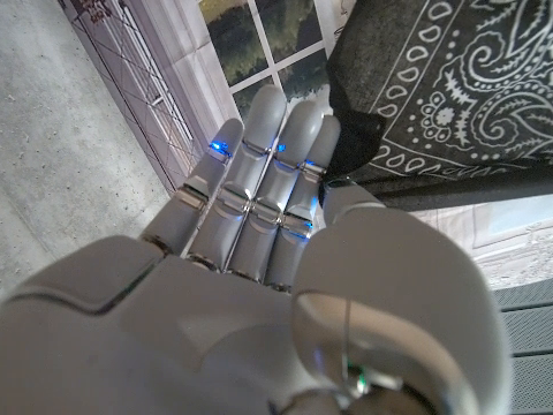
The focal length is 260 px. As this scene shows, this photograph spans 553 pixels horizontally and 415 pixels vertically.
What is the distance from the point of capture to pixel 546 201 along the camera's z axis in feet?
1.461

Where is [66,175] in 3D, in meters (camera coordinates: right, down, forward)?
(-0.372, -0.052, 0.419)

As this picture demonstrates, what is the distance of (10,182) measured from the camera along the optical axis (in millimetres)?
330

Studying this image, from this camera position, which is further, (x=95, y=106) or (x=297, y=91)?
(x=95, y=106)

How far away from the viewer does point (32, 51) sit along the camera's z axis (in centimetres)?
41.1

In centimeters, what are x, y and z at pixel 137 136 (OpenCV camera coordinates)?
(-26.9, -12.6, 47.4)

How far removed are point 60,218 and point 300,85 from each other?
450mm

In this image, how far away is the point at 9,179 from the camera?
0.330 metres

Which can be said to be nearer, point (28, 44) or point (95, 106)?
point (28, 44)

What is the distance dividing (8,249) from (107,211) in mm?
188

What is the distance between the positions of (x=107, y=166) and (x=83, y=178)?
7.5 centimetres

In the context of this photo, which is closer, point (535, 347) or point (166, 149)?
point (166, 149)

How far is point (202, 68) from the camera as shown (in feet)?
1.432

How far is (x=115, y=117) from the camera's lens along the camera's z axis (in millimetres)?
578

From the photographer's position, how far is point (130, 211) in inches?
21.92

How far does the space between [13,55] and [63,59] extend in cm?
10.4

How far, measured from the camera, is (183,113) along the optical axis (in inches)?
18.28

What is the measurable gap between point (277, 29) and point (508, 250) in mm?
536

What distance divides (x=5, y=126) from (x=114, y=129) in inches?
9.16

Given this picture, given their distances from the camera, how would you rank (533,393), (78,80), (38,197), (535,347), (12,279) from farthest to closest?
(535,347) > (533,393) > (78,80) > (38,197) > (12,279)

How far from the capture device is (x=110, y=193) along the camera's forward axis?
0.508 meters

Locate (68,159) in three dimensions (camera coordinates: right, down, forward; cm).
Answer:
(-37.7, -8.0, 43.1)

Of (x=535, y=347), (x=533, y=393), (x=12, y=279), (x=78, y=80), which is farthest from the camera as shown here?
(x=535, y=347)
